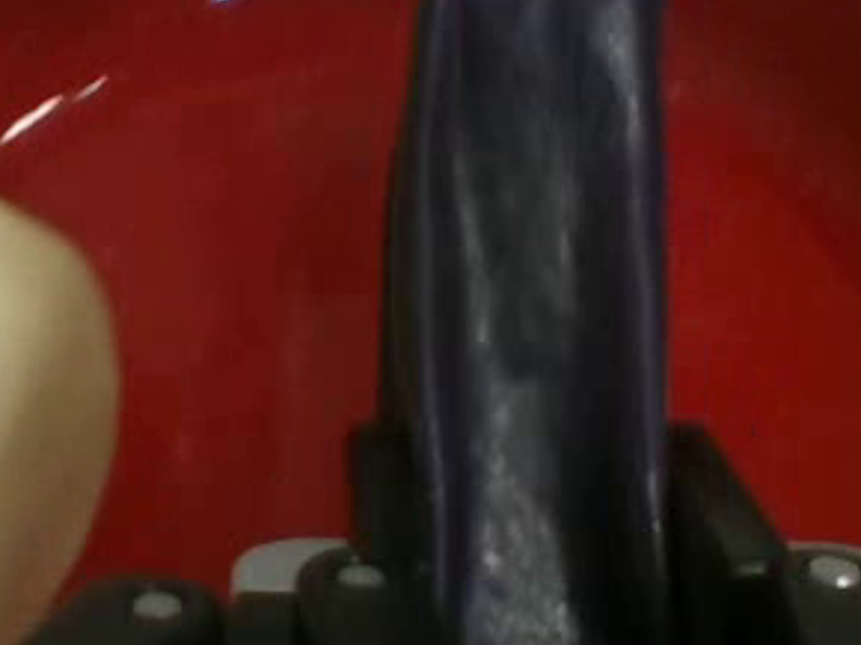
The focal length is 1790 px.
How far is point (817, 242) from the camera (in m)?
0.283
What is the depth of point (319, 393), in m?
0.293
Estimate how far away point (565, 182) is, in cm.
17.0
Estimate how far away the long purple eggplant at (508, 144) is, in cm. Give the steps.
Physical size ≈ 2.5 cm
Endpoints: (400, 145), (662, 143)
Size in the image = √((662 - 400)² + (145 - 143)²) = 262 px
Depth = focal length · physical size / size in the image = 1790 · 2.5 / 262 = 17.1 cm
